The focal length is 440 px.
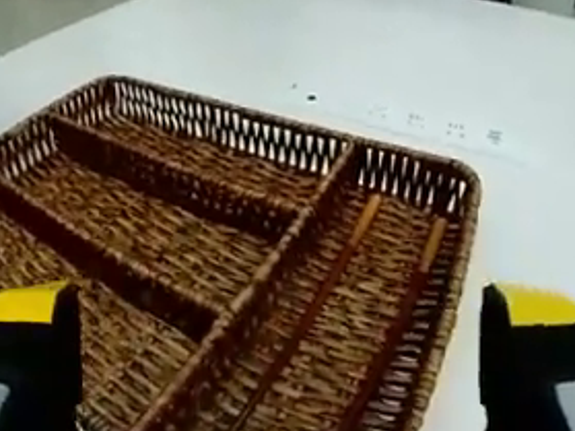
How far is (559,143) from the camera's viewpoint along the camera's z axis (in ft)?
1.29

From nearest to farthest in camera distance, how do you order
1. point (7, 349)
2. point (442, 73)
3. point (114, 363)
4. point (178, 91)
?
point (7, 349) → point (114, 363) → point (178, 91) → point (442, 73)

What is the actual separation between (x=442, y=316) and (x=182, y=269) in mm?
162

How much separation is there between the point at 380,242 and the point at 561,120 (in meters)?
0.31

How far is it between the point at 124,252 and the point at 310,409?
16.1cm

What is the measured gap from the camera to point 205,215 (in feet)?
1.02

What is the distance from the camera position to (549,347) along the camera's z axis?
0.08m

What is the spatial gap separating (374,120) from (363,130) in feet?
0.08

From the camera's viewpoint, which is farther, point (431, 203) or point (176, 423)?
point (431, 203)

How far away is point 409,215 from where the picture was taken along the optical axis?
31.4 centimetres

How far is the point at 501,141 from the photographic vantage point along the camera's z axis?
40.0 centimetres

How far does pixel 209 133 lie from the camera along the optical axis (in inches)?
14.69

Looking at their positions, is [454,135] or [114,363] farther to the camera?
[454,135]

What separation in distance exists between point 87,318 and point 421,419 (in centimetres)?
19.3

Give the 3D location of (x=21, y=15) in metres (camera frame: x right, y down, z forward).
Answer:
(-2.332, -1.612, 3.003)

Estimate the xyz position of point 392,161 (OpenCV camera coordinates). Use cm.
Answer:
(7.5, -3.6, 30.5)

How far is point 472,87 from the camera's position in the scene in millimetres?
488

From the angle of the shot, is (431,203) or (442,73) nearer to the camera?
(431,203)

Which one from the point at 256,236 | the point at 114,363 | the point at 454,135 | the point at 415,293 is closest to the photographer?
the point at 114,363

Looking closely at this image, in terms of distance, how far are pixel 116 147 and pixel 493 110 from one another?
0.39m

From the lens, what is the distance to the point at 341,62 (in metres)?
0.54

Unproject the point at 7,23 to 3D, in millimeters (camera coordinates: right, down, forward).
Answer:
(-2345, -1459, 2834)

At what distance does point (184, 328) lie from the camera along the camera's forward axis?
23.6 cm
